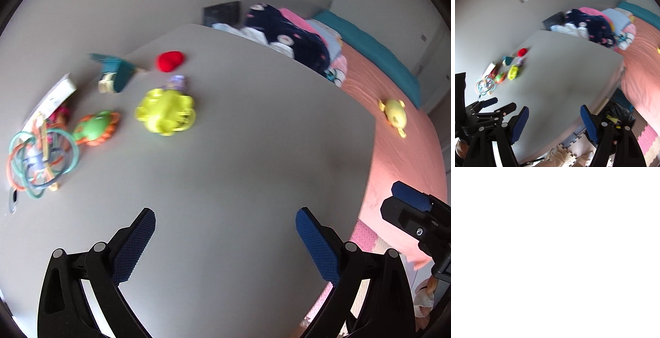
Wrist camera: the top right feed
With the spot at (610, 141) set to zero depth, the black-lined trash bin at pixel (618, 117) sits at 534 millimeters.
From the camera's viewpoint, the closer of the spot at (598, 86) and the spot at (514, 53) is the spot at (598, 86).
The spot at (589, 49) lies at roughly 242 millimeters from the camera.
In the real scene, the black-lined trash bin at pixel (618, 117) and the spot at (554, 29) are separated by 844 millimeters, point to point.
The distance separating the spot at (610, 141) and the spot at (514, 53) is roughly 518 millimeters.
